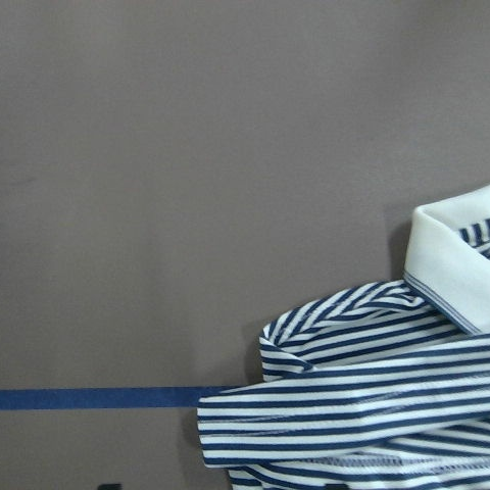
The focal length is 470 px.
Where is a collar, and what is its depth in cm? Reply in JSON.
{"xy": [446, 271], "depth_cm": 24.2}
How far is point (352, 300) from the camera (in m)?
0.244
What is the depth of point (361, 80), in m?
0.288
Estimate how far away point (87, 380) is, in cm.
24.1
